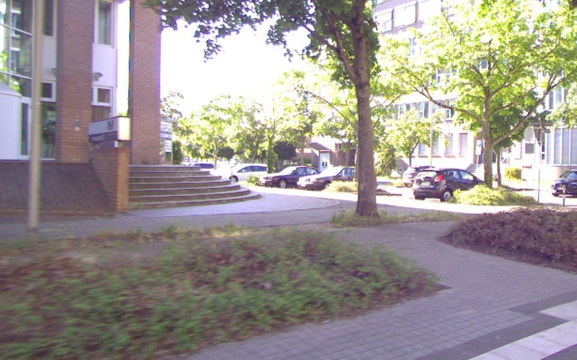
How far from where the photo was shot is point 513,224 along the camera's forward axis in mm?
7609

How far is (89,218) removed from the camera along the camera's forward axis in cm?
1083

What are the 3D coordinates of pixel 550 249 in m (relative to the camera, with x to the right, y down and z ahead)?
(3.60, 0.93, 6.66)

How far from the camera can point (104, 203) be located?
41.8 ft

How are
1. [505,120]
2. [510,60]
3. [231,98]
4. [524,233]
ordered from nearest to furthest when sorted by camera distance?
[524,233] → [510,60] → [505,120] → [231,98]

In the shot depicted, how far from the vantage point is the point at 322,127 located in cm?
4716

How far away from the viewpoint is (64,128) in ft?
49.5

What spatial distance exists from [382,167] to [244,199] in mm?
38791

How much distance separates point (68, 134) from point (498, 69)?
1655 cm

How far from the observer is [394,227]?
9517 millimetres

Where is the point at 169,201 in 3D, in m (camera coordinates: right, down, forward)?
(-2.98, 0.51, 13.62)

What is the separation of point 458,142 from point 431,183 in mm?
32426

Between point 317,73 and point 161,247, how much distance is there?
2172 cm

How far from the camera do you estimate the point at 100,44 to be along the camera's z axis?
22060mm

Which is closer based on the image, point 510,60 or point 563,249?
point 563,249

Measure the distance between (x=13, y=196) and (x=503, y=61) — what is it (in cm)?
1673

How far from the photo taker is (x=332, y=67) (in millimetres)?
14441

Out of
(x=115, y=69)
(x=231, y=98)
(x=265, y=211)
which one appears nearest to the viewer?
(x=265, y=211)

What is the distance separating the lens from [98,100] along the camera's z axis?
2370 cm

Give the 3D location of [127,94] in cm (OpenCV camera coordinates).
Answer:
(-578, -302, 1954)

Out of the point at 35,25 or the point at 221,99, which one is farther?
the point at 221,99

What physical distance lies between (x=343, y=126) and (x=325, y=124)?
5.79 ft

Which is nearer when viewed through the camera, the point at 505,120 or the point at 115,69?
the point at 115,69
